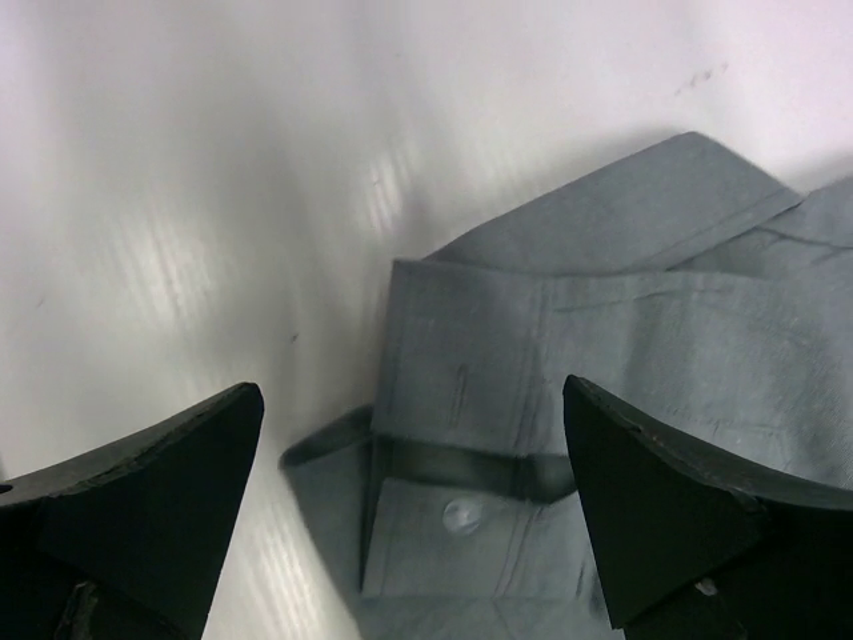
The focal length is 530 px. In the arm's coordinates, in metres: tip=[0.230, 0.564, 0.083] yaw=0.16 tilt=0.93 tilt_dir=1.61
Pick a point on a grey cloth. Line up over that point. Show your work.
Grey cloth: at (671, 279)
Spot straight below the gripper: (400, 385)
Error right in the image ≈ 0.100 m
Error up in the image ≈ 0.037 m
Image right, in the arm's axes = (cos(yaw), sin(yaw)) = (cos(0.16), sin(0.16)) = (0.987, 0.159)
Image up, in the arm's axes = (-sin(yaw), cos(yaw)) = (-0.159, 0.987)
Move = error right × image right + error up × image up = 0.100 × (0.987, 0.159) + 0.037 × (-0.159, 0.987) = (0.093, 0.052) m
Goal = tip + move = (0.230, 0.564) + (0.093, 0.052) = (0.323, 0.616) m
Distance to move = √(0.093² + 0.052²) = 0.107 m
Lined up to begin with (within 0.02 m)? 0.107 ≥ 0.02, so no
